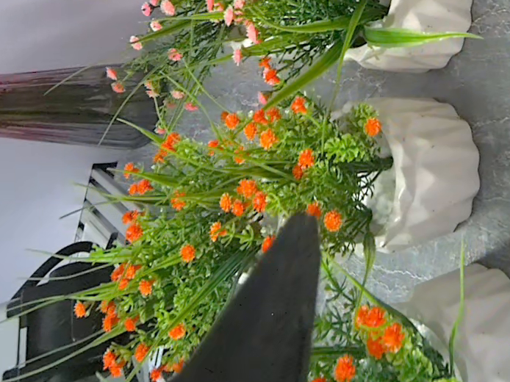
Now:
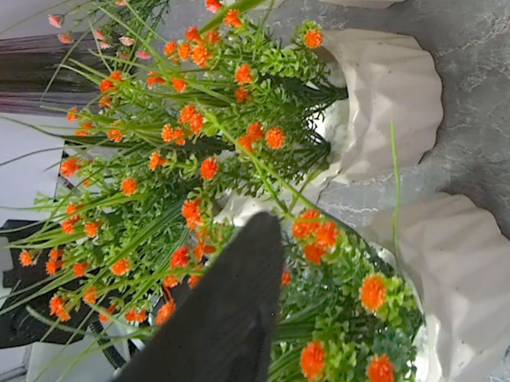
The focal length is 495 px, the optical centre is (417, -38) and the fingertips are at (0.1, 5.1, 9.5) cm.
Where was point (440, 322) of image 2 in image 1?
out of view
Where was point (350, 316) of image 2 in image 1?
out of view
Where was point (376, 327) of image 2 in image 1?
out of view
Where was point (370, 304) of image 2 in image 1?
out of view
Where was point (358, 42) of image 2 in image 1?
[403, 115]
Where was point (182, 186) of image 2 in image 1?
[238, 254]
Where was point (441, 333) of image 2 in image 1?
out of view
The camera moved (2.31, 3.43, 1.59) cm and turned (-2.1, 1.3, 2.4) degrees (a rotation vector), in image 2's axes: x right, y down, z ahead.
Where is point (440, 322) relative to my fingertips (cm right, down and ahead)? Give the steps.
Same point in image 1: out of view, so can't triangulate
Estimated depth ≈ 22.8 cm
Right of the camera ≈ 1.0 cm
Down from the camera ≈ 15.5 cm
From the fingertips = (right, down, depth) - fingertips = (1.0, 15.5, 22.8) - (0.1, 5.1, 9.5) = (0.9, 10.4, 13.3) cm
Would closing now pinch that exact spot? no
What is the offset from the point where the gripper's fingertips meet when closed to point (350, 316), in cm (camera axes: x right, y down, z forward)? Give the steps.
Same point in image 1: out of view, so can't triangulate
Estimated depth ≈ 17.1 cm
Right of the camera ≈ -2.3 cm
Down from the camera ≈ 11.4 cm
From the fingertips = (right, down, depth) - fingertips = (-2.3, 11.4, 17.1) - (0.1, 5.1, 9.5) = (-2.4, 6.3, 7.6) cm
Would closing now pinch that exact spot? no
